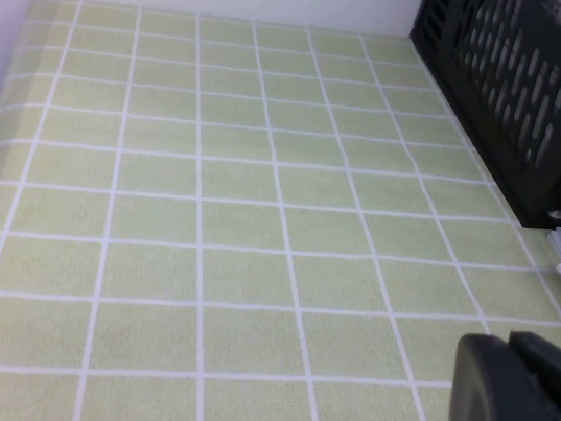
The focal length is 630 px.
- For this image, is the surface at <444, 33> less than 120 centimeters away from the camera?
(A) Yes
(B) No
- A
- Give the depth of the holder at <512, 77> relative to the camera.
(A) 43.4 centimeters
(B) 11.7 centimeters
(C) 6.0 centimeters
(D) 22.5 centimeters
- A
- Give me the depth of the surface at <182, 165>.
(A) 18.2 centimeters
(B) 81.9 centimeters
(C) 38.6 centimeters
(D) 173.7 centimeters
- C
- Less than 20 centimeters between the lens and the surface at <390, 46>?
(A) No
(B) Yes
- A
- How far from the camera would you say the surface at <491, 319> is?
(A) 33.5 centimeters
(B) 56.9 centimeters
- A
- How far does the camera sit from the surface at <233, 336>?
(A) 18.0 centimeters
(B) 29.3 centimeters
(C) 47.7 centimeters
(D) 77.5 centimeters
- B
